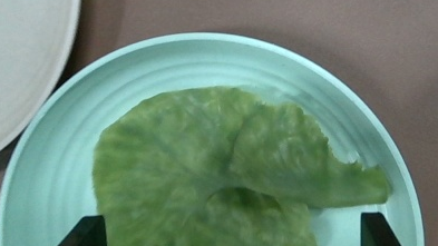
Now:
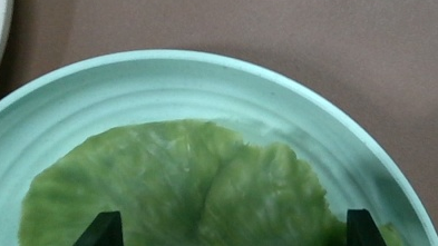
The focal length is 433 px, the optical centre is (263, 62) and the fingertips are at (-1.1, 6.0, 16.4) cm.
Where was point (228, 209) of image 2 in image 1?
[251, 152]
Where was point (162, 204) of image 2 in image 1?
[199, 150]
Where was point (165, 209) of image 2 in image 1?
[202, 154]
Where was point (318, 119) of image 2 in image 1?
[319, 84]
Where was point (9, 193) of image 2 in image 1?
[82, 143]
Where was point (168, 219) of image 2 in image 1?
[205, 162]
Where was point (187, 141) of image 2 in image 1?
[218, 103]
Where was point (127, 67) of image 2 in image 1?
[170, 46]
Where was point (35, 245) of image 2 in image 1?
[104, 182]
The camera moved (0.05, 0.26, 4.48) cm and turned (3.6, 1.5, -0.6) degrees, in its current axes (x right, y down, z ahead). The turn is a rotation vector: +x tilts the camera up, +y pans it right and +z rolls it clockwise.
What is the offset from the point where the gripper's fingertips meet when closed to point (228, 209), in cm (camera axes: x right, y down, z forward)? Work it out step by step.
In image 1: (251, 152)
Lens distortion: small
With the camera's turn undone = (251, 152) rotated by (-3.6, -1.5, 0.6) degrees = (238, 181)
Parallax in y = 181 − 209 = -28 px
Pixels from centre = 181 − 62 = 119 px
Depth = (focal length × move down − pixels from centre × move ahead) ÷ parallax = (433 × 0.26 − 119 × 4.48) ÷ (-28) = (112.58 − 533.12) ÷ (-28) = -420.54 ÷ (-28) = 15.0 cm
Right of the camera = (x − centre x) × depth ÷ focal length = (228 − 263) × 15.0 ÷ 433 = -1.2 cm
Down from the camera = (y − centre y) × depth ÷ focal length = (209 − 62) × 15.0 ÷ 433 = 5.1 cm
Offset = (right, down, depth) − fingertips = (-1.2, 5.1, 15.0) − (-1.1, 6.0, 16.4) = (-0.1, -0.9, -1.4) cm
Between the fingers? maybe
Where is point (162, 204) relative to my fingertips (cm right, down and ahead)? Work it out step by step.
In image 1: (199, 150)
Lens distortion: small
With the camera's turn undone = (199, 150) rotated by (-3.6, -1.5, 0.6) degrees = (185, 178)
Parallax in y = 178 − 204 = -26 px
Pixels from centre = 178 − 62 = 116 px
Depth = (focal length × move down − pixels from centre × move ahead) ÷ parallax = (433 × 0.26 − 116 × 4.48) ÷ (-26) = (112.58 − 519.68) ÷ (-26) = -407.1 ÷ (-26) = 15.7 cm
Right of the camera = (x − centre x) × depth ÷ focal length = (162 − 263) × 15.7 ÷ 433 = -3.7 cm
Down from the camera = (y − centre y) × depth ÷ focal length = (204 − 62) × 15.7 ÷ 433 = 5.1 cm
Offset = (right, down, depth) − fingertips = (-3.7, 5.1, 15.7) − (-1.1, 6.0, 16.4) = (-2.6, -0.9, -0.7) cm
Between the fingers? maybe
